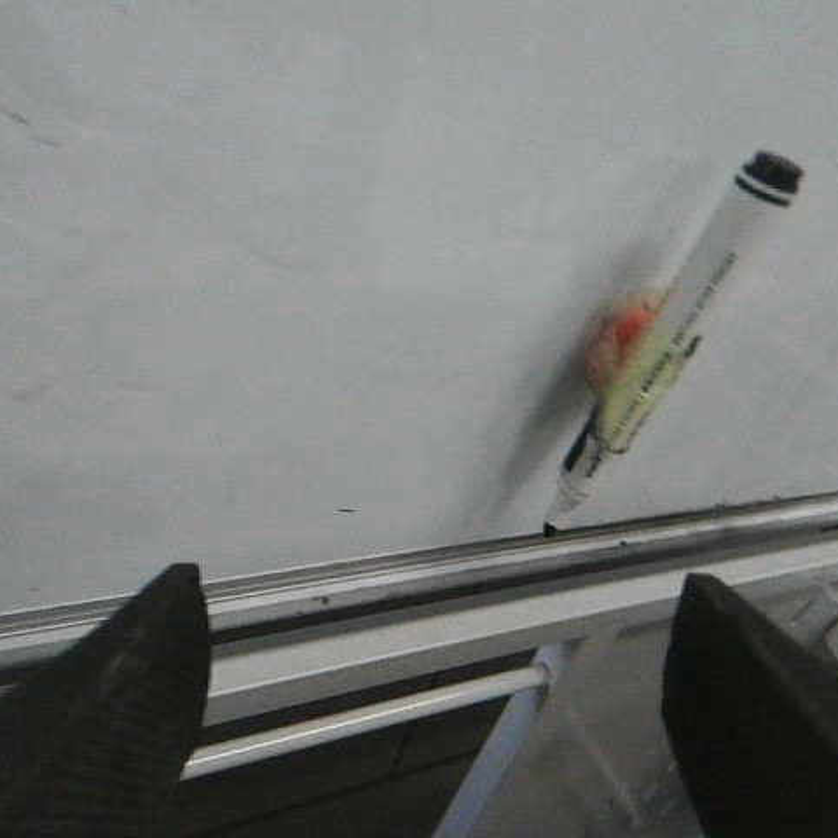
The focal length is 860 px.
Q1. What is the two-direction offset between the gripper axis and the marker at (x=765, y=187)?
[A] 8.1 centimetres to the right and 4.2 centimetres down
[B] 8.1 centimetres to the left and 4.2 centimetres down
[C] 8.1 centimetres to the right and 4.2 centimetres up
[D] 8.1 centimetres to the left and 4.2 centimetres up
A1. [C]

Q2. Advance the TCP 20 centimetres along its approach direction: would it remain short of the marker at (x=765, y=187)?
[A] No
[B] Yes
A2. [A]

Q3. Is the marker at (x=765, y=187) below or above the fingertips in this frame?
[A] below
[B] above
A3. [B]

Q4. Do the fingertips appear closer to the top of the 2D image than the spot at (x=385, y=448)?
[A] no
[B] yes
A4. [A]

